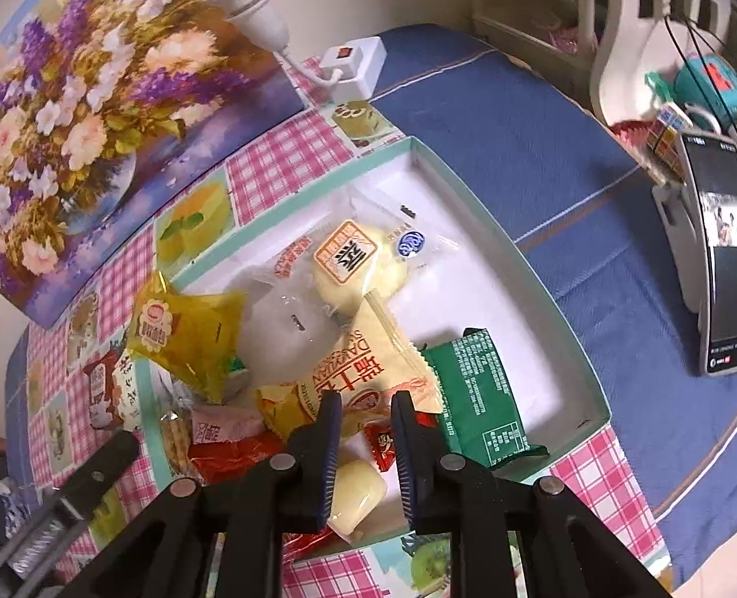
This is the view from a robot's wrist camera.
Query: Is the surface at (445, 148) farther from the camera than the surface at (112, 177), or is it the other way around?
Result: The surface at (112, 177)
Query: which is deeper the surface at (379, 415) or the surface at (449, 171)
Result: The surface at (449, 171)
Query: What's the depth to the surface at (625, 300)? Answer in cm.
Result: 16.9 centimetres
